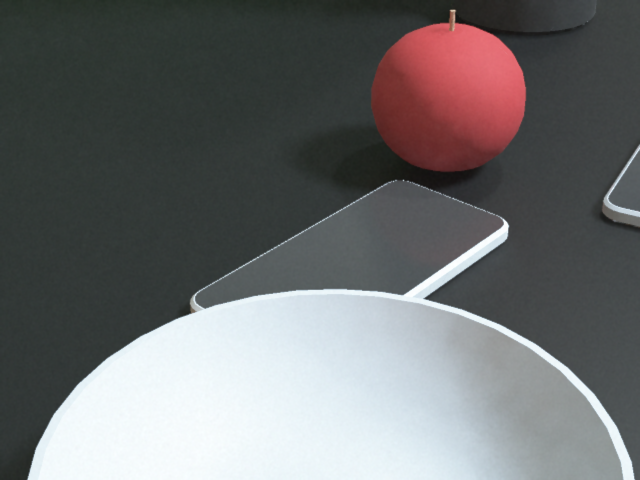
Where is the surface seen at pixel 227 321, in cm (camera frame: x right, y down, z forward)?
(-3.3, 2.9, 37.9)

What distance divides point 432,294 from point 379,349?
83 mm

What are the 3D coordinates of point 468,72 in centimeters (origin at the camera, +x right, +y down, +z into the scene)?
(7.1, -8.0, 51.2)

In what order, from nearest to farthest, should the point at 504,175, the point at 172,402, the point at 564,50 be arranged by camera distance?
the point at 172,402
the point at 504,175
the point at 564,50

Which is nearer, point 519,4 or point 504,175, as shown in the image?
point 504,175

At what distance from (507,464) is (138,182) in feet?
0.903

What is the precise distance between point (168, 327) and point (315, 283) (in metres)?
0.099

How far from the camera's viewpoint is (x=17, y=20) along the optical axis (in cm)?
76.4

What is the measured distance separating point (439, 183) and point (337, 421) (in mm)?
201

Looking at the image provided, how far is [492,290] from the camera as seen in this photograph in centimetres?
46.3

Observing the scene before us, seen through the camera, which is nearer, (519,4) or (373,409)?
(373,409)

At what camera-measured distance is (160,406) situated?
1.186 feet

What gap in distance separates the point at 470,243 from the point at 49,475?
233 mm

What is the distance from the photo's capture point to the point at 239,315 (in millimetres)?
381

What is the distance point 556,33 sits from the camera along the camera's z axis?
0.730 metres

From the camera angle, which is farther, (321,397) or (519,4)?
(519,4)

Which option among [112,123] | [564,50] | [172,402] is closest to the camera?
[172,402]

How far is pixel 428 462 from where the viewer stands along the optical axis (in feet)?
1.193

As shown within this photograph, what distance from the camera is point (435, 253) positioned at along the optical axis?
474 mm

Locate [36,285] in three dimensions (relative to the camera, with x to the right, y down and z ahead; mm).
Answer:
(-125, 20, 470)

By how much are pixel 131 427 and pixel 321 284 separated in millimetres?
127

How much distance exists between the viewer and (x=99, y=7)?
2.581ft

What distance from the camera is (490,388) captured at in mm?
364
